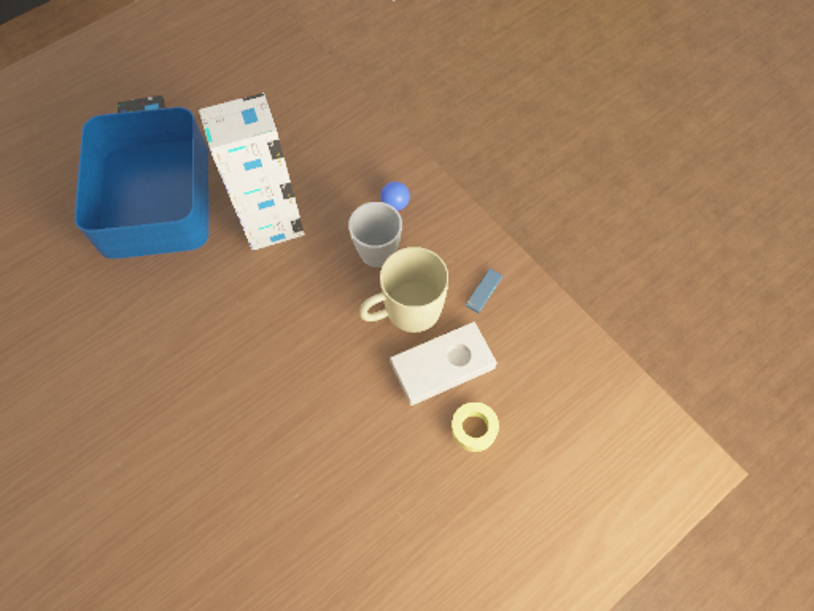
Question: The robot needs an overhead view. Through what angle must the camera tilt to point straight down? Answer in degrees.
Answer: Roughly 25 deg

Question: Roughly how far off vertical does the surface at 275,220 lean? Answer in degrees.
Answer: Roughly 0 deg

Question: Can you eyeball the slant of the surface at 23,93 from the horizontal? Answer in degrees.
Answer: Roughly 0 deg

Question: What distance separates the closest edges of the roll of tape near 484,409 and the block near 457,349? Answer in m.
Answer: Roughly 0.030 meters

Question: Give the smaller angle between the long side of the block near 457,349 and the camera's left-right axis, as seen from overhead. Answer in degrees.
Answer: Roughly 25 deg

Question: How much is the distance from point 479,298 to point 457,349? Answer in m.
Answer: Roughly 0.077 meters

